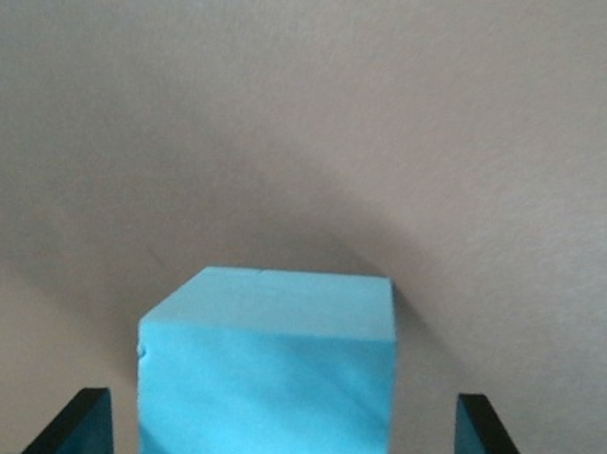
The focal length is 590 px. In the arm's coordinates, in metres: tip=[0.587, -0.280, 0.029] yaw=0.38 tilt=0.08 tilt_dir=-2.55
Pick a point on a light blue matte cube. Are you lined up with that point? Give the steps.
Light blue matte cube: pixel (263, 404)
Where the gripper would land: (285, 422)
Offset right in the image ≈ -0.001 m
Offset up in the image ≈ 0.017 m
Image right, in the arm's axes = (cos(yaw), sin(yaw)) = (cos(0.38), sin(0.38)) = (0.929, 0.371)
Image up, in the arm's axes = (-sin(yaw), cos(yaw)) = (-0.371, 0.929)
Move = offset right · image right + offset up · image up = -0.001 · (0.929, 0.371) + 0.017 · (-0.371, 0.929) = (-0.007, 0.015) m
New position = tip + move = (0.587, -0.280) + (-0.007, 0.015) = (0.580, -0.265) m
Length of the move = √((-0.007)² + 0.015²) = 0.017 m
Lined up (within 0.02 m)? 0.017 < 0.02, so yes
